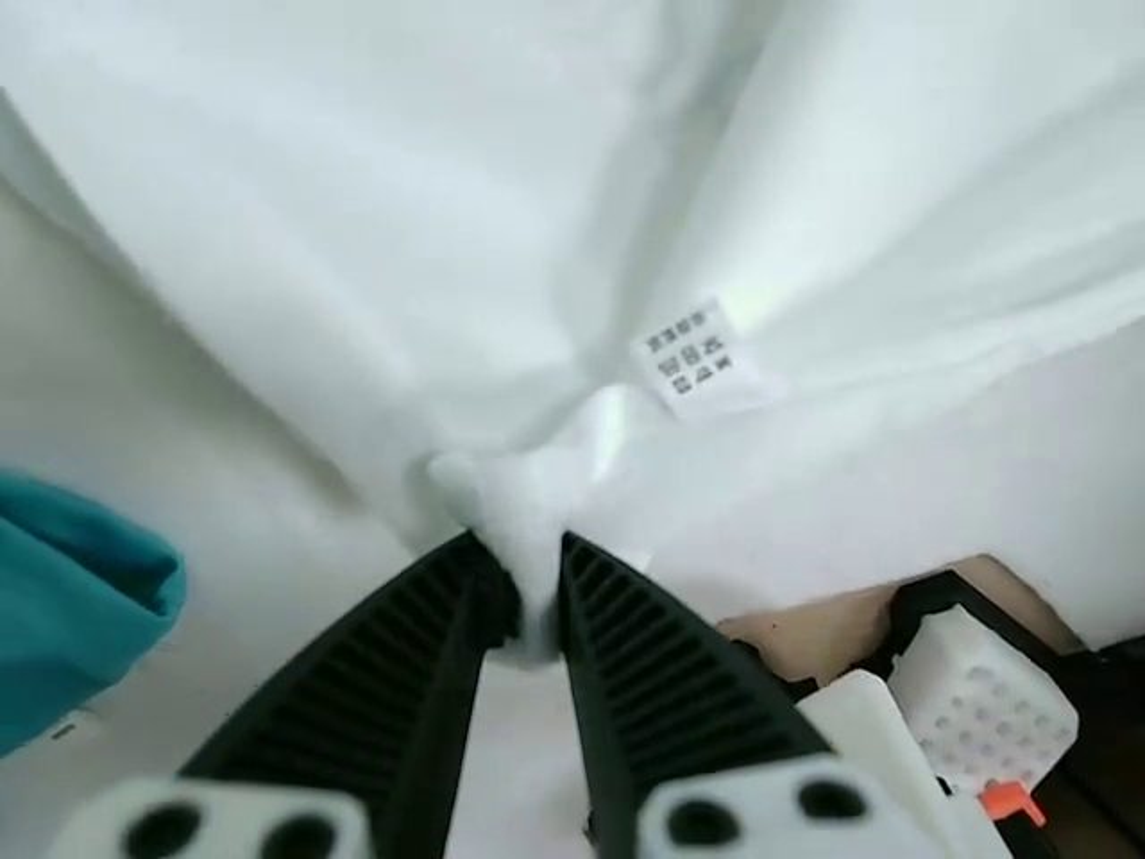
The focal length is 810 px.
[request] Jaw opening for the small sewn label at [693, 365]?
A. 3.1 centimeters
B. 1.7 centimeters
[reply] B. 1.7 centimeters
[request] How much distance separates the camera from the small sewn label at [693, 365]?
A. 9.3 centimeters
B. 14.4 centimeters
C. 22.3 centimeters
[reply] B. 14.4 centimeters
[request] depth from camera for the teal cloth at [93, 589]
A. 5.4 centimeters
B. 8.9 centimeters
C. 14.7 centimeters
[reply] C. 14.7 centimeters
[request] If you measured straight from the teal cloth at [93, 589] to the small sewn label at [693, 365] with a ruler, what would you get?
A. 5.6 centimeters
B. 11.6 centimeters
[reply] B. 11.6 centimeters
